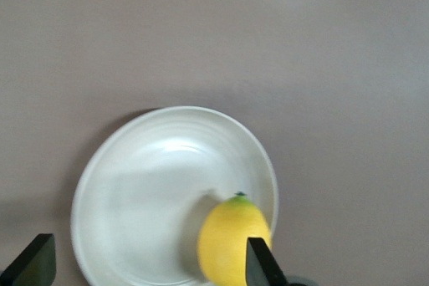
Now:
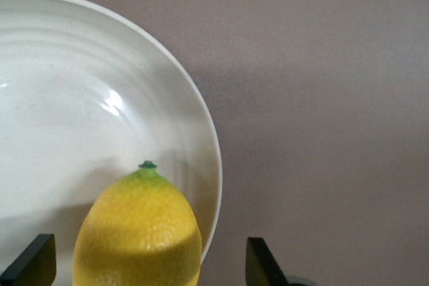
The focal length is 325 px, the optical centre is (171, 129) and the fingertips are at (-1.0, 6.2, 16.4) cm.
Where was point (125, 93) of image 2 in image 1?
[221, 152]
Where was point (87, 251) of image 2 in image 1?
[207, 242]
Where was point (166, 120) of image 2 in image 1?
[244, 167]
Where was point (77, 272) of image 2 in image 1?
[202, 254]
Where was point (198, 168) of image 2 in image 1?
[262, 193]
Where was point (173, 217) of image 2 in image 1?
[257, 221]
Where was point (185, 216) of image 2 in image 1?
[262, 220]
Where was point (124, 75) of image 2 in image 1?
[221, 142]
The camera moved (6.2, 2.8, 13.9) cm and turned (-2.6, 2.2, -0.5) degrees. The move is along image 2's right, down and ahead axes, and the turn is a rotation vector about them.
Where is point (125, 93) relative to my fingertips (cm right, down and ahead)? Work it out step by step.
Match in image 1: (221, 152)
Lens distortion: small
With the camera's turn undone = (221, 152) rotated by (2.6, -2.2, 0.5) degrees = (208, 138)
Disparity in x = 208 - 125 = 83 px
Pixels from centre = 208 - 171 = 37 px
Depth = (focal length * move right - pixels from centre * move ahead) / disparity = (325 * 6.2 - 37 * 13.9) / 83 = (2015 - 514.3) / 83 = 1500.7 / 83 = 18.1 cm
Right of the camera = (x - centre x) * depth / focal length = (125 - 171) * 18.1 / 325 = -2.6 cm
Down from the camera = (y - centre y) * depth / focal length = (93 - 129) * 18.1 / 325 = -2.0 cm
Offset = (right, down, depth) - fingertips = (-2.6, -2.0, 18.1) - (-1.0, 6.2, 16.4) = (-1.6, -8.2, 1.7) cm
Between the fingers? no
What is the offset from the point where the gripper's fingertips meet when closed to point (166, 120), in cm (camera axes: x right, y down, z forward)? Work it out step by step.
Match in image 1: (244, 167)
Lens distortion: small
With the camera's turn undone = (244, 167) rotated by (2.6, -2.2, 0.5) degrees = (230, 152)
Disparity in x = 230 - 166 = 64 px
Pixels from centre = 230 - 171 = 59 px
Depth = (focal length * move right - pixels from centre * move ahead) / disparity = (325 * 6.2 - 59 * 13.9) / 64 = (2015 - 820.1) / 64 = 1194.9 / 64 = 18.7 cm
Right of the camera = (x - centre x) * depth / focal length = (166 - 171) * 18.7 / 325 = -0.3 cm
Down from the camera = (y - centre y) * depth / focal length = (120 - 129) * 18.7 / 325 = -0.5 cm
Offset = (right, down, depth) - fingertips = (-0.3, -0.5, 18.7) - (-1.0, 6.2, 16.4) = (0.7, -6.7, 2.3) cm
Between the fingers? no
